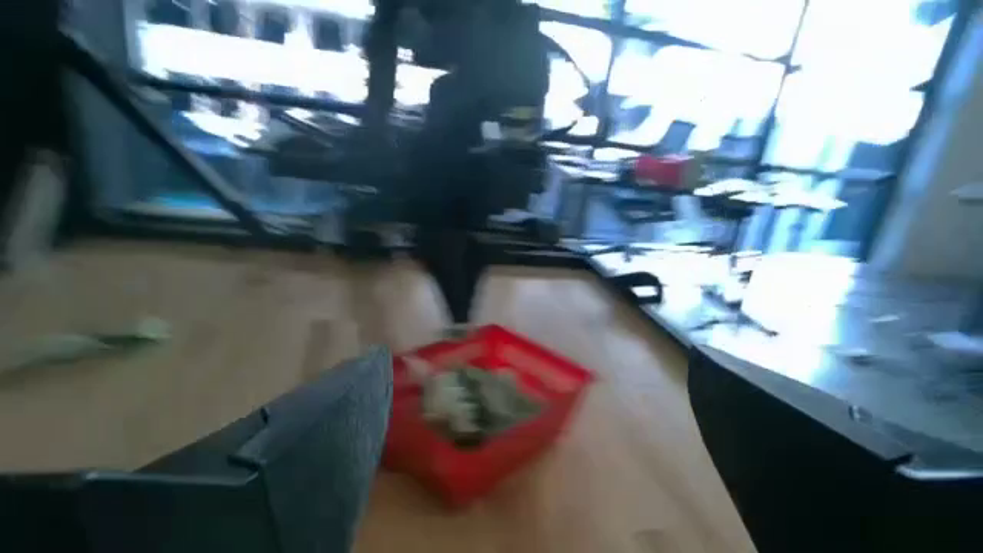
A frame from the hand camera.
To be level with the basket near (484, 403), the gripper must still advance 20 cm.
For a straight-on approach to the basket near (484, 403), shift the end effector 2 cm left and 15 cm down.
